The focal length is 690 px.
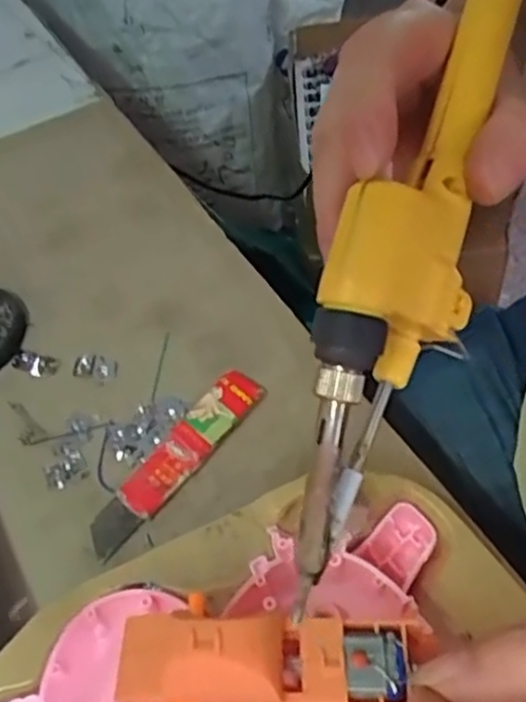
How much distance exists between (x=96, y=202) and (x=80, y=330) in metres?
0.105

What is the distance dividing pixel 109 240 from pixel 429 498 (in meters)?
0.254

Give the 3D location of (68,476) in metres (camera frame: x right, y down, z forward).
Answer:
(-0.092, 0.059, 0.329)

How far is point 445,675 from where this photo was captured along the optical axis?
0.180 m

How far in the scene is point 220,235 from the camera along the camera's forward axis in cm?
41.2

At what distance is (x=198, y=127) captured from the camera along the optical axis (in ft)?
2.747

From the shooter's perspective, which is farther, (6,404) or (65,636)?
(6,404)

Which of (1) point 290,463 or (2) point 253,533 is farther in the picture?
(1) point 290,463

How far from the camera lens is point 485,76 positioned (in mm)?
201

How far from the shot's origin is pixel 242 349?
0.362m

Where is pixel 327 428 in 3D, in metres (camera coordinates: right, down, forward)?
(0.016, 0.020, 0.179)

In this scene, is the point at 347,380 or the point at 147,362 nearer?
the point at 347,380

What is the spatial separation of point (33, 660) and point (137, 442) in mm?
115

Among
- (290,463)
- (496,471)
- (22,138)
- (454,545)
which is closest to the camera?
(454,545)

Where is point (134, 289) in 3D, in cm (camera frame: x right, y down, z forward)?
(-7.5, -3.6, 39.5)

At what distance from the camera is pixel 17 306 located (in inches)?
15.28

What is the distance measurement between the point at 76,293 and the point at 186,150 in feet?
1.655

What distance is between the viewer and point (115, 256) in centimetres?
41.4

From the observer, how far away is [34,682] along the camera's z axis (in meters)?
0.233

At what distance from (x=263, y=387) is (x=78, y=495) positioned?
0.101m

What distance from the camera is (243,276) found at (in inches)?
15.40

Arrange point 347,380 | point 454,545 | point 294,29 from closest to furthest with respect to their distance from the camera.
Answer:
point 347,380 < point 454,545 < point 294,29

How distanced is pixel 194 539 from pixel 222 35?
0.643m
